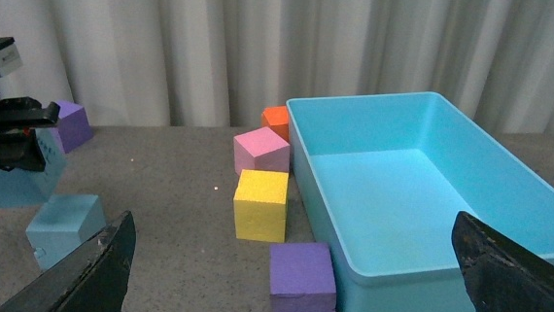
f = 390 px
Please say distance from gripper finger tip until the yellow cube. (Unit: mm)
340
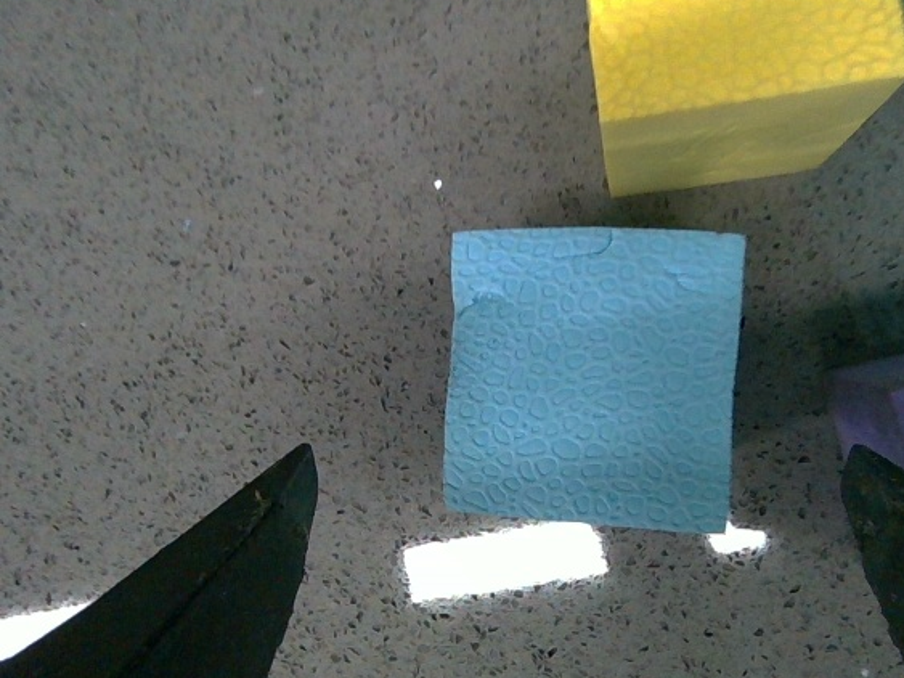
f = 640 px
Please say distance from gripper finger tip until the yellow cube. (Unit: mm)
81
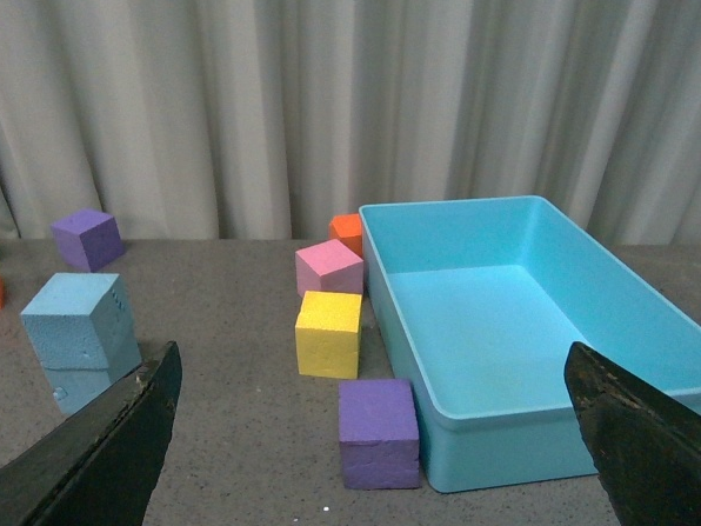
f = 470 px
Please say distance from gripper finger tip until the yellow cube. (Unit: mm)
341
